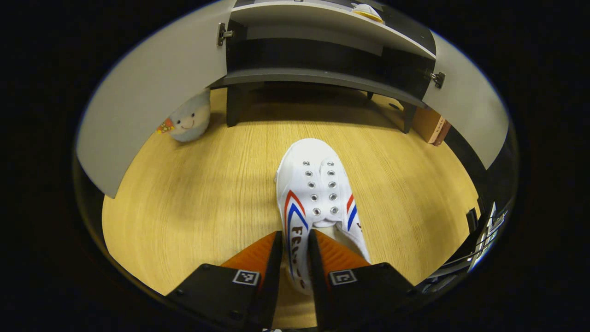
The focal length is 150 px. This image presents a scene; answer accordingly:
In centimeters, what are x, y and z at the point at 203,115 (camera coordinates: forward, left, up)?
(22.3, 17.2, 11.1)

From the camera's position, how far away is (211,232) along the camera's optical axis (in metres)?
0.143

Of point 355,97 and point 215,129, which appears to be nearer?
point 215,129

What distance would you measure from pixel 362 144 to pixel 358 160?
0.054 metres

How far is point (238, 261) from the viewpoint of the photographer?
8.2cm

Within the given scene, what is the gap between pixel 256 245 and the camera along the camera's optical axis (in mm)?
110

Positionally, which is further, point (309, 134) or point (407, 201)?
point (309, 134)

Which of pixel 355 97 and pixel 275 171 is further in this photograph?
pixel 355 97

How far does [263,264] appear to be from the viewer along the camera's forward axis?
0.081m

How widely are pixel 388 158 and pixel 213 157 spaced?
0.322 m

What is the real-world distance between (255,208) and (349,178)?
143 mm

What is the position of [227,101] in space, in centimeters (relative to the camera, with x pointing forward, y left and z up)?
(23.7, 13.1, 14.3)

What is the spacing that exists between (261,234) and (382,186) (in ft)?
0.645

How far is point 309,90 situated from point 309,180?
1.365 feet

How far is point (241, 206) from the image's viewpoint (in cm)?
17.2

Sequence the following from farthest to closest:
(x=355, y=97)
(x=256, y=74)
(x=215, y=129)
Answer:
(x=355, y=97) → (x=215, y=129) → (x=256, y=74)

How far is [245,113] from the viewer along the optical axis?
31.0 cm

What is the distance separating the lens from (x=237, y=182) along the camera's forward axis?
0.193 m

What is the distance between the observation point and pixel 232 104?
24.5cm

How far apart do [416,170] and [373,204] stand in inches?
6.44

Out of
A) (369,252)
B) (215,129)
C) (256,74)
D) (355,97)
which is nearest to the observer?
(369,252)

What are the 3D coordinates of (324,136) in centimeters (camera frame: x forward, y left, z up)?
(27.2, -5.7, 6.6)

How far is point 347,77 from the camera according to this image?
0.732 ft
